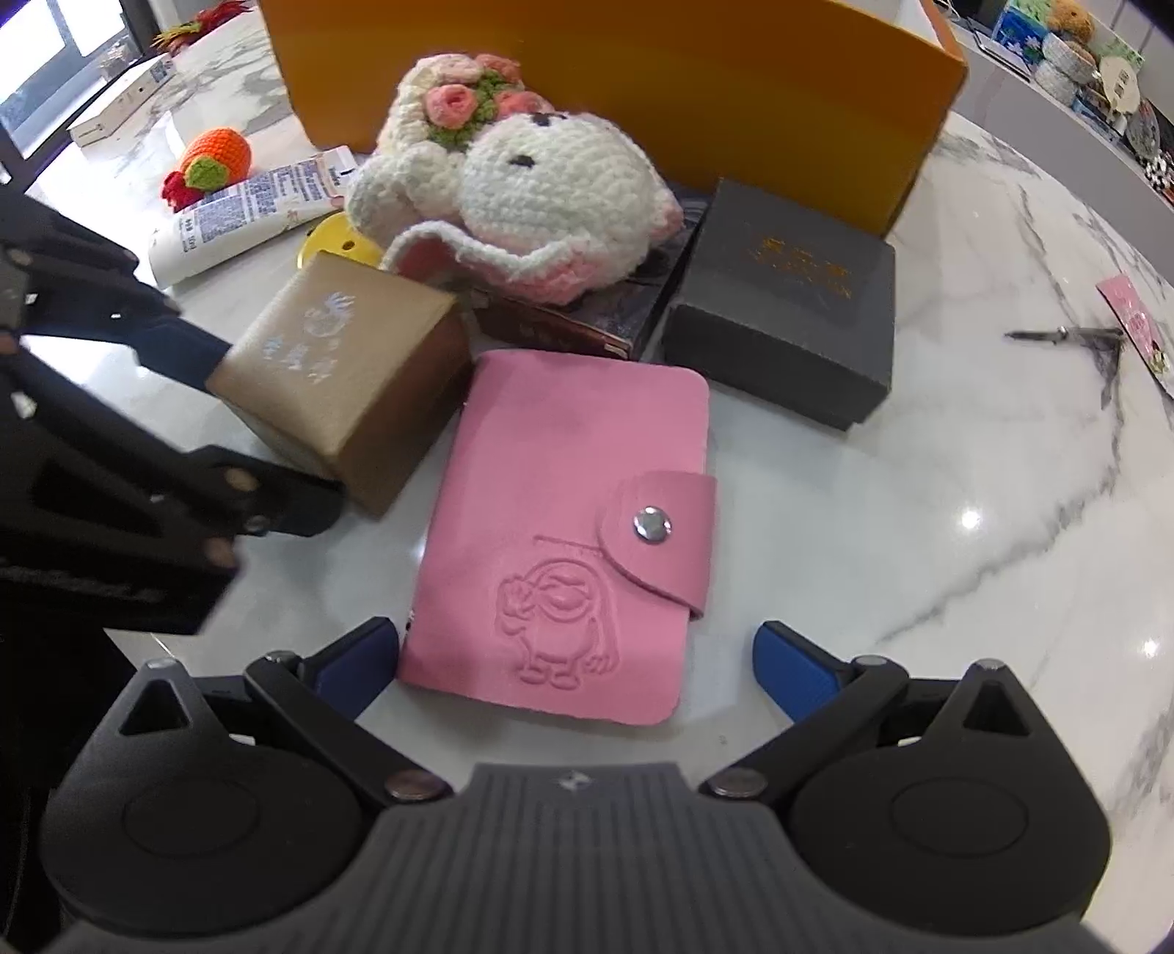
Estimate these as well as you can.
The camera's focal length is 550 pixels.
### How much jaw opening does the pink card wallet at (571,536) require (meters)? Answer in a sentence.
To fit around the pink card wallet at (571,536), the fingers should spread 0.076 meters.

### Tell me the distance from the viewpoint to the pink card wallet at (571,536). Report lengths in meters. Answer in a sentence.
The camera is separated from the pink card wallet at (571,536) by 0.142 meters.

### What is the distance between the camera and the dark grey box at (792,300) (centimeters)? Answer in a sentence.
From where the picture was taken, the dark grey box at (792,300) is about 15.6 centimeters away.

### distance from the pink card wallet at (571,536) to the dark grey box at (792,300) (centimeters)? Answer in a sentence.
The pink card wallet at (571,536) and the dark grey box at (792,300) sit about 10.0 centimeters from each other.

